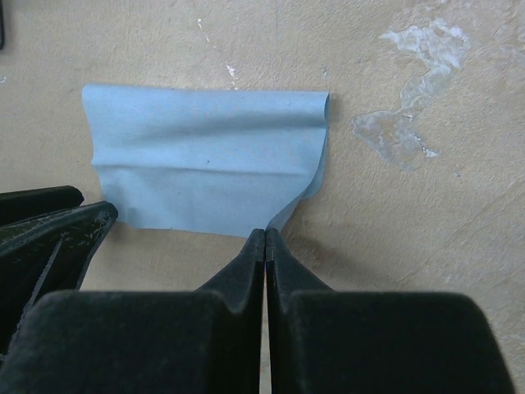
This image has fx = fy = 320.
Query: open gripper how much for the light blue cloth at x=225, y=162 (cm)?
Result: 7.6
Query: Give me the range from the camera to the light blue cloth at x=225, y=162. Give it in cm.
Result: 16.7
